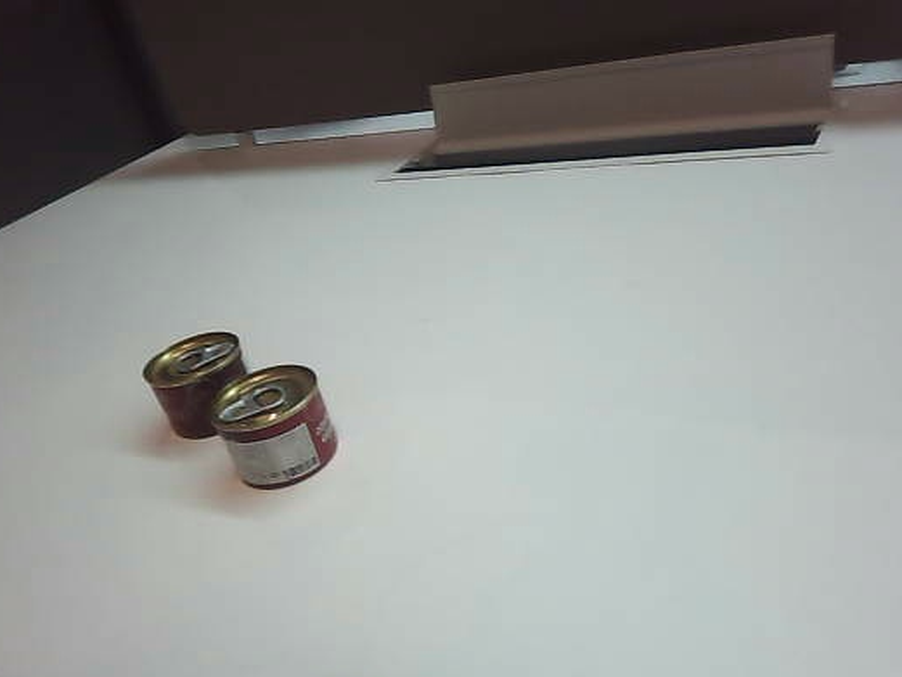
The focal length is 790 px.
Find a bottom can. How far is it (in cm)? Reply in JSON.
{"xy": [270, 416], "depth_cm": 36.5}
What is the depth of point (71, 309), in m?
0.671
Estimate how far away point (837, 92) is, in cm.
67.7
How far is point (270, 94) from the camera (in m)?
0.976
